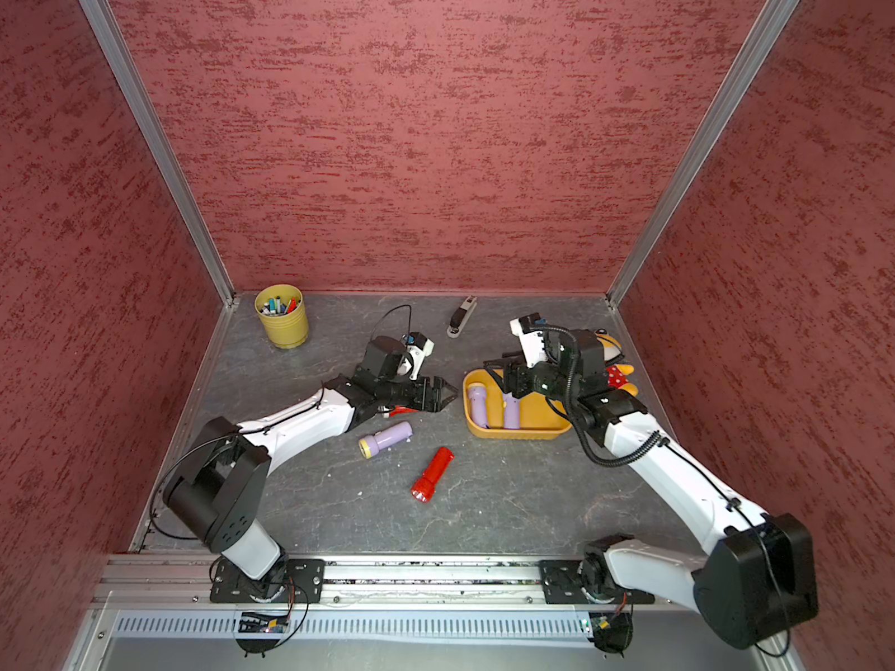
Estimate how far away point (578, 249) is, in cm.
113.7
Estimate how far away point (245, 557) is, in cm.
57.5
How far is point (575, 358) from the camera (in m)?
0.607
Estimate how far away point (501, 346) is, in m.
1.118
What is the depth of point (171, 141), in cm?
90.9
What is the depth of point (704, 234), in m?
0.910
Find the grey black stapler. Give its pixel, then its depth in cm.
(459, 315), 112.2 cm
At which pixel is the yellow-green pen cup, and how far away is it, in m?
(280, 307), 1.064 m
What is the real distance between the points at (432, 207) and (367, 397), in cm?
57.9
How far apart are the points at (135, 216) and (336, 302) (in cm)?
53.7
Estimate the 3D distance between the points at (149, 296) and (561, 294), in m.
1.119
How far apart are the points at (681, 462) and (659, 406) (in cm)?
65.3
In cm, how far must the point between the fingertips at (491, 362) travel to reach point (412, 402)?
18.4
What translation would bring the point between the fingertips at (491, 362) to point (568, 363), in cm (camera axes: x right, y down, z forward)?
7.4, -1.3, -19.7
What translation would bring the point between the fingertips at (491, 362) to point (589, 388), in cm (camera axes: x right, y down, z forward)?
10.9, 2.7, -19.1
